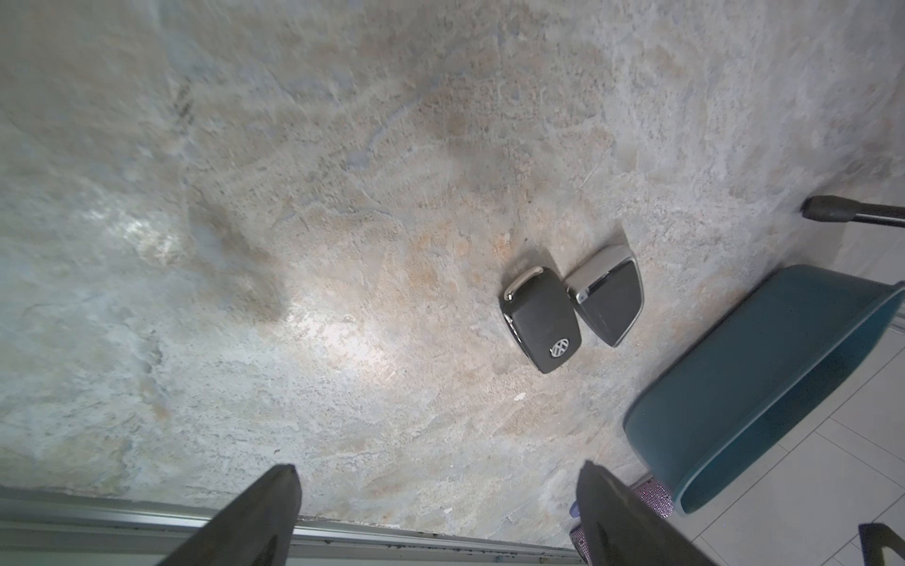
camera frame is x forward, y left, z up. where is the black car key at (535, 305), in centimetres?
Answer: 15.4, -4.6, -0.4
